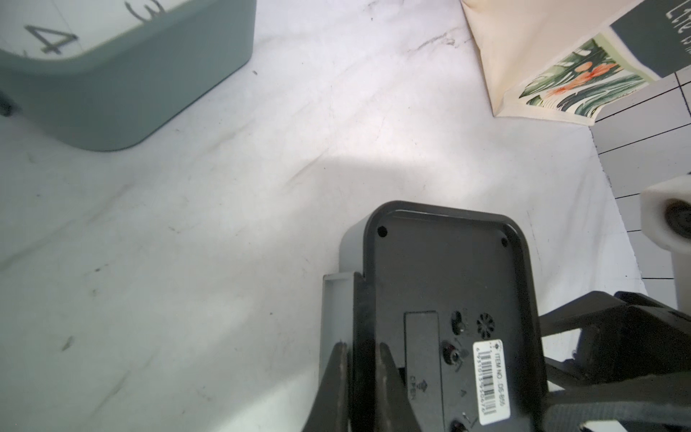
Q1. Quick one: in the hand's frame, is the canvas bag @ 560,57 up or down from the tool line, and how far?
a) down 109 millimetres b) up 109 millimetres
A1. b

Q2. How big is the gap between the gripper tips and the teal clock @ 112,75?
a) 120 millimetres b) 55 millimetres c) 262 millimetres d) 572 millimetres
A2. a

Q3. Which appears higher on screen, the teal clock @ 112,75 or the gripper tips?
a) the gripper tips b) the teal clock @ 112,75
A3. b

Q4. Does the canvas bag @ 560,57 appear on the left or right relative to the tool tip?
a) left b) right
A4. b

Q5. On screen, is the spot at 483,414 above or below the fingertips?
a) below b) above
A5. a

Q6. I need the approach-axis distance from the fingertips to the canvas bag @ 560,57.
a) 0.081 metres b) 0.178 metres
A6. b

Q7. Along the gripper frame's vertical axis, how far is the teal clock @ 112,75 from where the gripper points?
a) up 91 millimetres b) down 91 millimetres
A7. a

